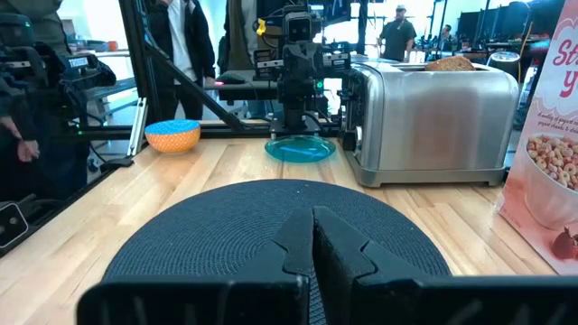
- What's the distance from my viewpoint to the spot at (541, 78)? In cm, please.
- 34.7 centimeters
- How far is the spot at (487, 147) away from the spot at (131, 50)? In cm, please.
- 73.2 centimeters
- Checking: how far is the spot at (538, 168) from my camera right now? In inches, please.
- 14.0 inches
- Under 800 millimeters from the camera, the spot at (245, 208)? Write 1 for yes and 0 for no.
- 1
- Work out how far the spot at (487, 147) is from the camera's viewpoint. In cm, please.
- 47.3 centimeters
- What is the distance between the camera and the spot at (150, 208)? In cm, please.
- 44.5 centimeters
